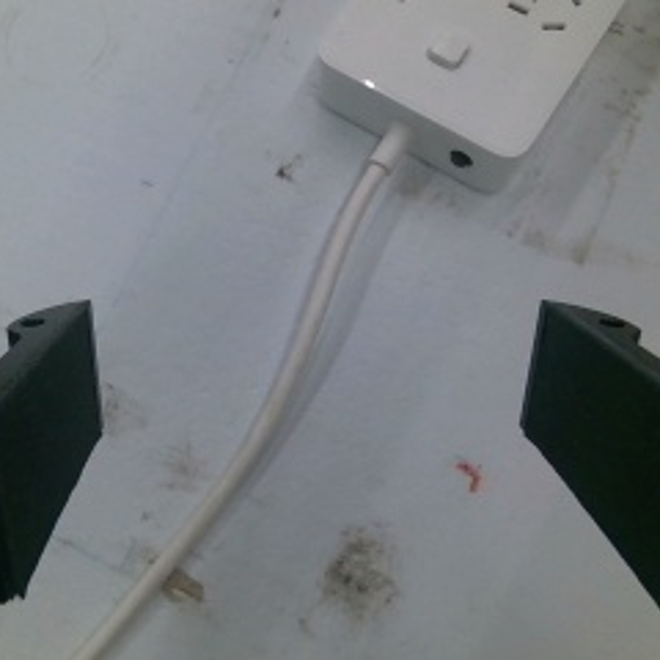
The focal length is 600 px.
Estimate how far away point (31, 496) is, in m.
0.08
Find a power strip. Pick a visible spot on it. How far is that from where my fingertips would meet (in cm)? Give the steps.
Where the fingertips would meet: pixel (309, 369), depth ≈ 11.4 cm
Power strip: pixel (457, 67), depth ≈ 21.2 cm
Ahead = object depth - fingertip depth = 21.2 - 11.4 = 9.8 cm
Right of the fingertips ≈ 6.1 cm
Down from the fingertips ≈ -10.1 cm
Total distance = √(ahead² + right² + down²) = √(9.8² + 6.1² + (-10.1)²) = 15.3 cm
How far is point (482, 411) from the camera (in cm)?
21.8
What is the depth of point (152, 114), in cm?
25.8
